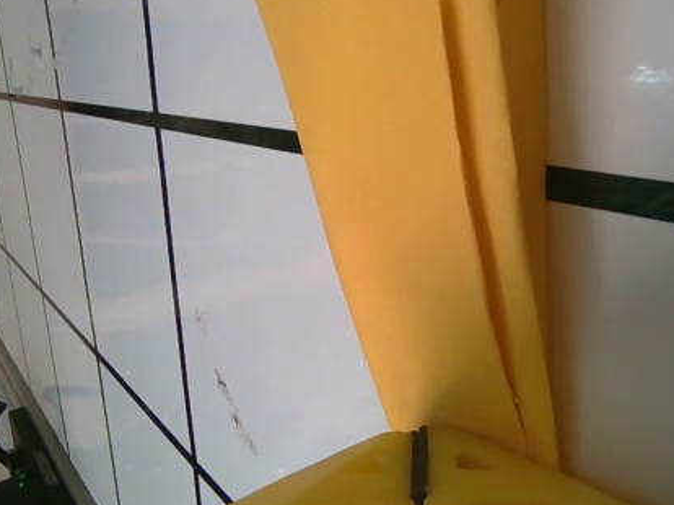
Input: How far is the fingertip position from the paper at (409,126)? (Unit: cm) Tell me briefly.
Output: That's about 5 cm.
